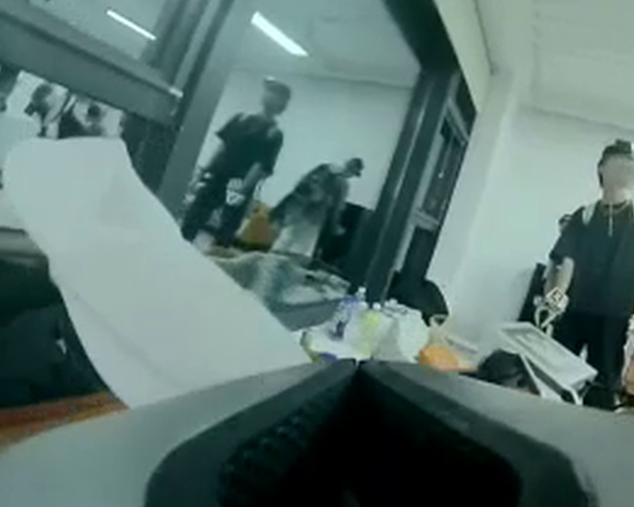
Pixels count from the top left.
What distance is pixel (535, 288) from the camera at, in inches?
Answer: About 131.8 in
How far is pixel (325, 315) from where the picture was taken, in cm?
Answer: About 178.6 cm
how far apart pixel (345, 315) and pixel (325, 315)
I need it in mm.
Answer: About 159 mm
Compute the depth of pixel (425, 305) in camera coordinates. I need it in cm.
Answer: About 250.9 cm
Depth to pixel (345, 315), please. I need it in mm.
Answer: About 1653 mm
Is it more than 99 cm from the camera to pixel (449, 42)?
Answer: Yes
